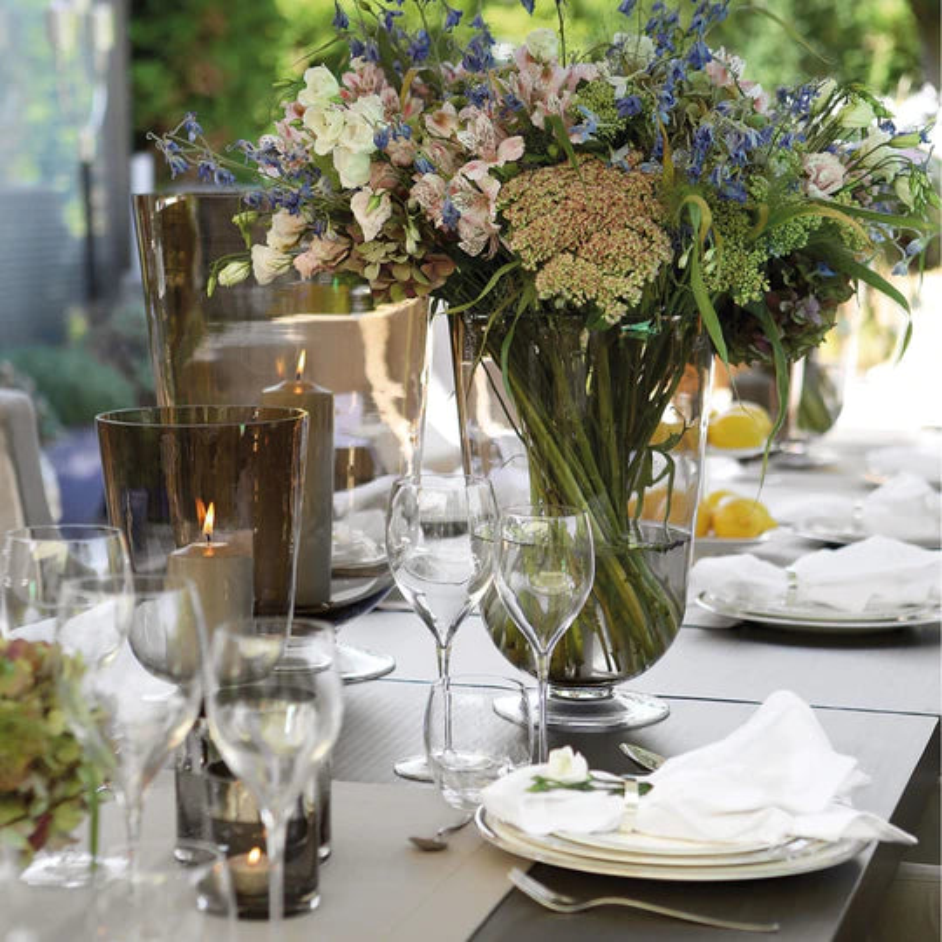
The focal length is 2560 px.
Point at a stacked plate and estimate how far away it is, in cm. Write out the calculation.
Position in the image: (663, 853)
Opposite edges: (482, 836), (852, 857)
Span in pixels = √((852 − 482)² + (857 − 836)²) = 371 px
Actual span ≈ 25.9 cm
Distance from the camera = focal length × actual span ÷ span in pixels = 2560 × 25.9 ÷ 371 = 178.7 cm
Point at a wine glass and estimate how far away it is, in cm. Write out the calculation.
Position in the image: (438, 559)
Opposite edges: (424, 778), (445, 475)
Span in pixels = √((445 − 424)² + (778 − 475)²) = 304 px
Actual span ≈ 24.4 cm
Distance from the camera = focal length × actual span ÷ span in pixels = 2560 × 24.4 ÷ 304 = 205.5 cm
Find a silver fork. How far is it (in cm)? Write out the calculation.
Position in the image: (630, 902)
Opposite edges: (511, 881), (777, 930)
Span in pixels = √((777 − 511)² + (930 − 881)²) = 270 px
Actual span ≈ 18.7 cm
Distance from the camera = focal length × actual span ÷ span in pixels = 2560 × 18.7 ÷ 270 = 177.3 cm
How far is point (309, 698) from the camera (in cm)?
161.5
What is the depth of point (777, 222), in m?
2.09
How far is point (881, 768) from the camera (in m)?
2.08
